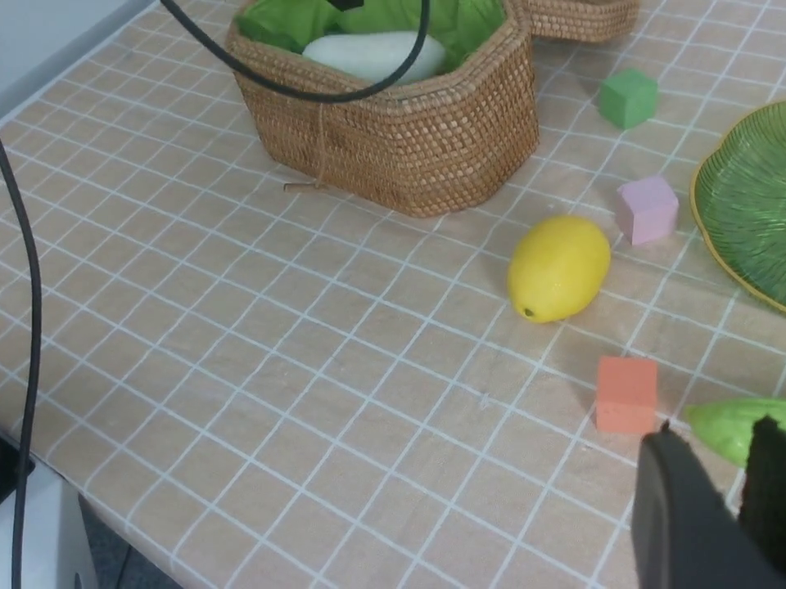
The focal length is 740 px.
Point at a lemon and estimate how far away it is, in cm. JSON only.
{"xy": [560, 258], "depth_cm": 51.1}
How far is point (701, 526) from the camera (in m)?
0.09
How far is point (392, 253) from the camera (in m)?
0.62
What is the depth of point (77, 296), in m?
0.67
